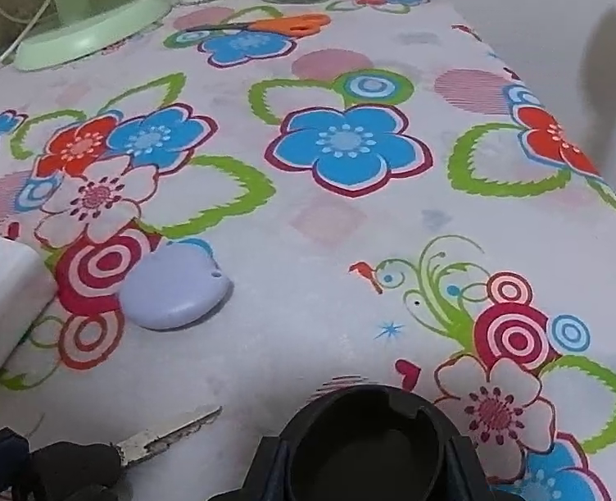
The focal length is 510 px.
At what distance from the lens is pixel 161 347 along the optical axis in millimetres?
172

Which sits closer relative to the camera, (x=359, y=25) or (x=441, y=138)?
(x=441, y=138)

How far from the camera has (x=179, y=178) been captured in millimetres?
244

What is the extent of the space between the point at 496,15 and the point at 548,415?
60.9 cm

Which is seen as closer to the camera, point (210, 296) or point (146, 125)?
point (210, 296)

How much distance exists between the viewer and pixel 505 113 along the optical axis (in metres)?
0.268

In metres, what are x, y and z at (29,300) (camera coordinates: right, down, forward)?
(-0.113, 0.016, 0.182)

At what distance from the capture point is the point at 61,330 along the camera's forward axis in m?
0.183

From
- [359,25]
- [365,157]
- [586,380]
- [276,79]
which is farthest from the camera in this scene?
[359,25]

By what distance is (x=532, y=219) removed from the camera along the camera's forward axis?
0.202m

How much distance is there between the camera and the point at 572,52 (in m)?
0.625

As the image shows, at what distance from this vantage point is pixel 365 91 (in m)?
0.292

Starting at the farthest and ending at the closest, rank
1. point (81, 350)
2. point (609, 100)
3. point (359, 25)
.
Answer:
point (609, 100)
point (359, 25)
point (81, 350)

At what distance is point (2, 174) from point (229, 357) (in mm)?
222

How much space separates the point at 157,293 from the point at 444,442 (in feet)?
0.387

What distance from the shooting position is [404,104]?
27.8 centimetres

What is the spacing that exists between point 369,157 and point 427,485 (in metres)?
0.169

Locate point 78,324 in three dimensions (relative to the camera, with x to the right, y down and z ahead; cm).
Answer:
(-9.2, 2.6, 18.5)

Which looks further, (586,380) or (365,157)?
(365,157)

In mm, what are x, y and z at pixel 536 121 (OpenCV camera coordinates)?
(128, -77, 262)

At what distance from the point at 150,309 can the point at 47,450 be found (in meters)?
0.064

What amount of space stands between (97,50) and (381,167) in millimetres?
334

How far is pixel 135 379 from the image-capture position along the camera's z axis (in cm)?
16.4
